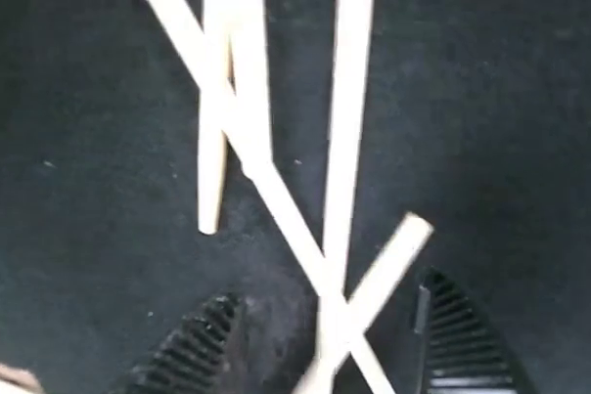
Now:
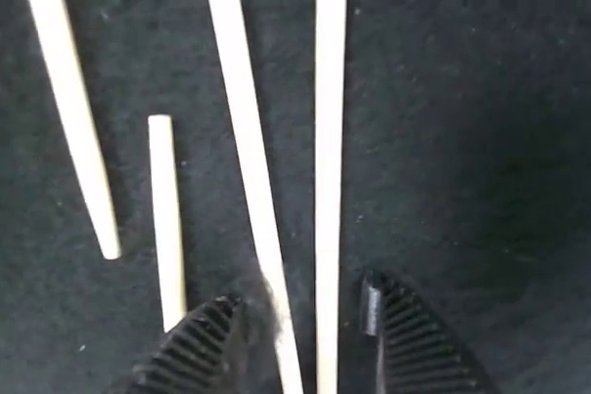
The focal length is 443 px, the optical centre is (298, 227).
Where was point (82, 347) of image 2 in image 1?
[150, 313]
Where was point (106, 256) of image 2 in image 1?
[201, 229]
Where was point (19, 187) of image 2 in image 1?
[139, 150]
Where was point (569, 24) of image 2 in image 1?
out of view
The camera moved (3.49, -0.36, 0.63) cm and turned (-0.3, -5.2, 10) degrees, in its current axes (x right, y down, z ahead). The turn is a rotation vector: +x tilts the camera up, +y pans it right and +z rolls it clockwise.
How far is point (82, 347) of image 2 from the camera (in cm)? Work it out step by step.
Same point in image 1: (150, 313)
Lens distortion: small
With the camera's turn undone = (150, 313) rotated by (0.3, 5.2, -10) degrees = (210, 329)
Parallax in x = 210 - 82 = 128 px
Pixels from centre = 210 - 298 = -88 px
Depth = (focal length · move right - pixels from centre · move ahead) / parallax = (443 · 3.49 - (-88) · 0.63) / 128 = (1546.07 - (-55.44)) / 128 = 1601.51 / 128 = 12.5 cm
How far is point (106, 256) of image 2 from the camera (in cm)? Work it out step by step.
Same point in image 1: (201, 229)
Lens distortion: small
With the camera's turn undone = (201, 229) rotated by (0.3, 5.2, -10) degrees = (244, 240)
Parallax in x = 244 - 106 = 138 px
Pixels from centre = 244 - 298 = -54 px
Depth = (focal length · move right - pixels from centre · move ahead) / parallax = (443 · 3.49 - (-54) · 0.63) / 138 = (1546.07 - (-34.02)) / 138 = 1580.09 / 138 = 11.4 cm
